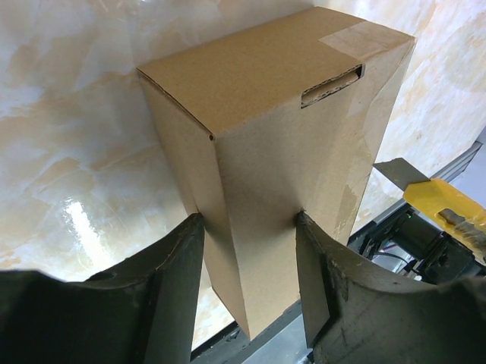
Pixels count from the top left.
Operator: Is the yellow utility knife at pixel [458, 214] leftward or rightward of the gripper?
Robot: I'd say right.
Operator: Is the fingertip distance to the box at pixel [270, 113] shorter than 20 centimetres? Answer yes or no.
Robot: yes
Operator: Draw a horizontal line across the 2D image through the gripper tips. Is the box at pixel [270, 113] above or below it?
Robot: In the 2D image, the box at pixel [270, 113] is above the gripper tips.
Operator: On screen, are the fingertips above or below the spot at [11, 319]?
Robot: In the image, the fingertips are above the spot at [11, 319].
